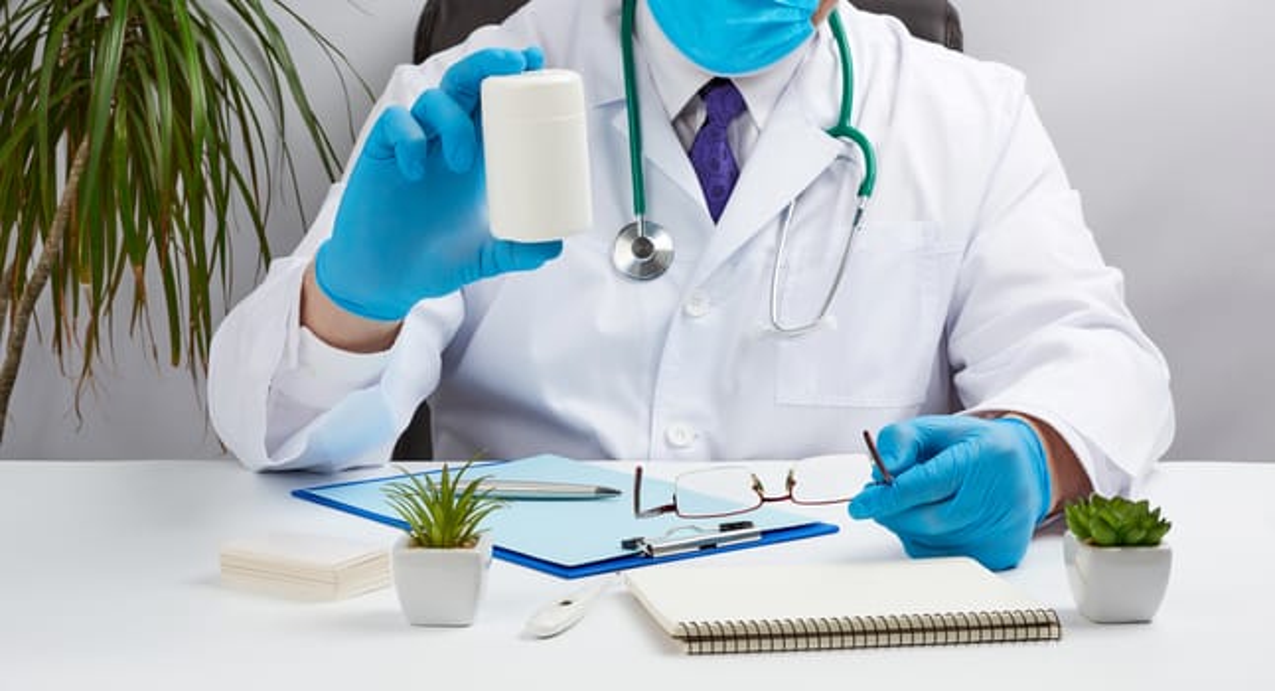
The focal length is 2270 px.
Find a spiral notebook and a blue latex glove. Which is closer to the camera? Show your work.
Spiral notebook: at (839, 605), depth ≈ 117.9 cm
Blue latex glove: at (423, 202), depth ≈ 139.5 cm
Depths: 117.9 < 139.5
Closer: spiral notebook
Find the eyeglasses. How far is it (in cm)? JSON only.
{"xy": [750, 488], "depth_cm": 145.0}
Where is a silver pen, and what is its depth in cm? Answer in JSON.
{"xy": [545, 490], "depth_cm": 141.6}
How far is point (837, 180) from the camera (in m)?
1.698
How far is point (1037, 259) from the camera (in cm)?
164.1
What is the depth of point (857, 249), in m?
1.687
